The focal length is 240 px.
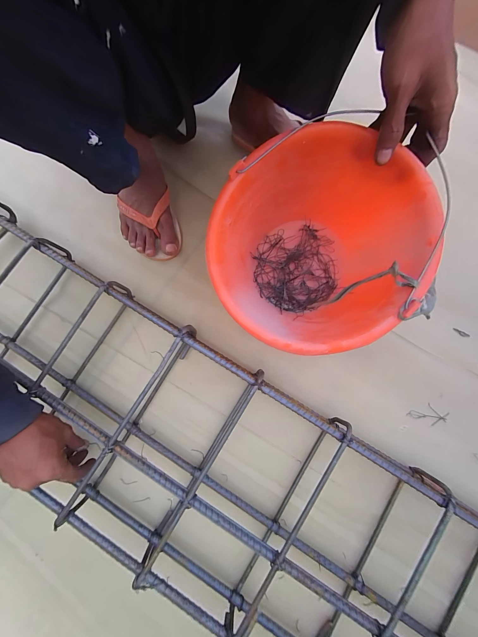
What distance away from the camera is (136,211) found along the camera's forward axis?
0.40 meters

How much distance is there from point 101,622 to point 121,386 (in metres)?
0.33

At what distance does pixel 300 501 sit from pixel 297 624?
0.16 metres

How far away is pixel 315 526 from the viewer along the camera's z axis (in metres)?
0.36

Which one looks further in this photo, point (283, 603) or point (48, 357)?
point (48, 357)

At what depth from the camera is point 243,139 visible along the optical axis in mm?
446

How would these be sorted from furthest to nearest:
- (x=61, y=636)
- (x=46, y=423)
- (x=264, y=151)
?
(x=61, y=636) > (x=46, y=423) > (x=264, y=151)

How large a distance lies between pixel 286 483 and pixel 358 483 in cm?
10.7

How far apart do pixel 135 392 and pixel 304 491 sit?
0.986ft

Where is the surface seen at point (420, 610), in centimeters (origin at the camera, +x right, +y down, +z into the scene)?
(25.8, 41.4, 34.3)

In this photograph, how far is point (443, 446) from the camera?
377 mm

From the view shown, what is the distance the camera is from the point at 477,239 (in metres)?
0.46

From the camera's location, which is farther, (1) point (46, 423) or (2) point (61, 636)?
(2) point (61, 636)

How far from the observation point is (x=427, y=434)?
0.38 metres

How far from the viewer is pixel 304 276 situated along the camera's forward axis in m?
0.41

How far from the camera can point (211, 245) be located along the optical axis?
273 millimetres

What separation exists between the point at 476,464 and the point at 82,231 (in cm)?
76.0

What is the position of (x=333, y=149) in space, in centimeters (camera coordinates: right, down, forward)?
(10.7, -19.2, 27.5)

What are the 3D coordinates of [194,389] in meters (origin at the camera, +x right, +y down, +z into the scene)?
(-0.073, 0.117, 0.398)

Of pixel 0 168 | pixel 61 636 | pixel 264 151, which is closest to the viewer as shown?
pixel 264 151

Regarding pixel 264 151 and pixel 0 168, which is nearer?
pixel 264 151

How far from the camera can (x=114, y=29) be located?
215mm

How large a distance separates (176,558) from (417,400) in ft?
1.40
